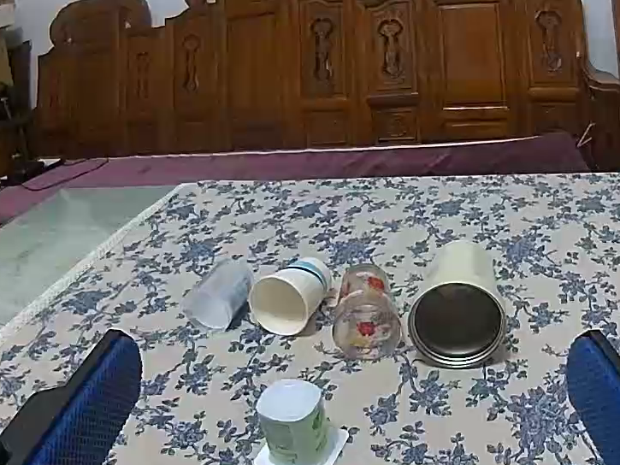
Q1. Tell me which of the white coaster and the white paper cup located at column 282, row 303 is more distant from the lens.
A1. the white paper cup

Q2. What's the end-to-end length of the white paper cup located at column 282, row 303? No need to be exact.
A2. roughly 4 inches

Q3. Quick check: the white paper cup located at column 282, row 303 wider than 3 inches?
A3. no

